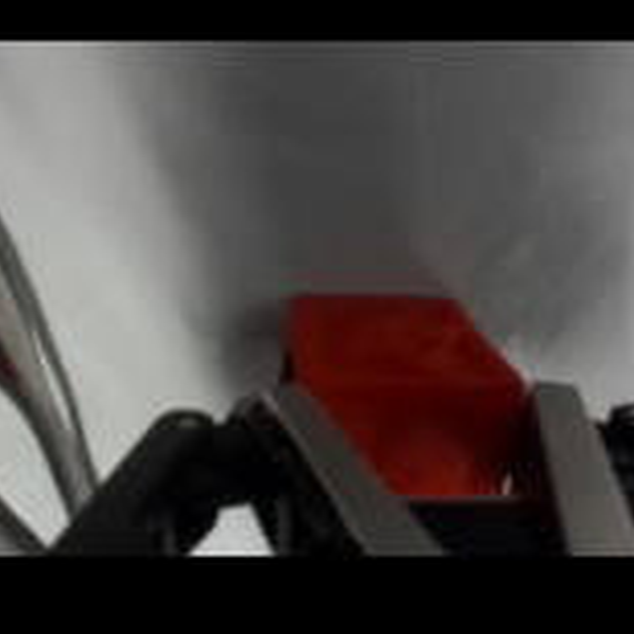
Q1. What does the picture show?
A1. A red block sits between the jaws of a black and grey gripper, above a pale grey surface, with some curved cables or tubes at the left edge.

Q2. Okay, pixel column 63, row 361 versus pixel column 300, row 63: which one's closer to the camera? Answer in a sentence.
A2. Looking at pixel column 63, row 361 and pixel column 300, row 63, what sits nearer the lens is pixel column 300, row 63.

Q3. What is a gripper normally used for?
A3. Grasping and holding objects.

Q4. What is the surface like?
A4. It is a plain, pale grey or white surface with shadows across it.

